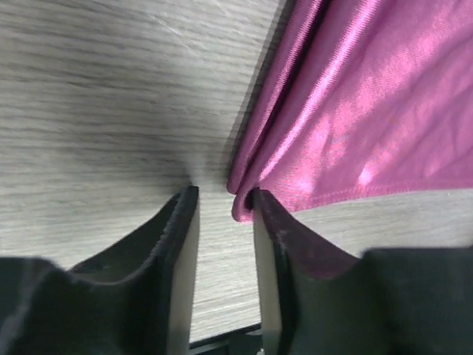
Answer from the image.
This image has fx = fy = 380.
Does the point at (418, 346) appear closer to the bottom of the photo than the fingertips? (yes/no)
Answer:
yes
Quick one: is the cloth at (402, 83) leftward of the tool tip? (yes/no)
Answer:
no
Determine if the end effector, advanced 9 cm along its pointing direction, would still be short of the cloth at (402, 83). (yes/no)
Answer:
no
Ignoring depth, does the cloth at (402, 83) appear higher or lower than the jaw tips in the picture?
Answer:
higher
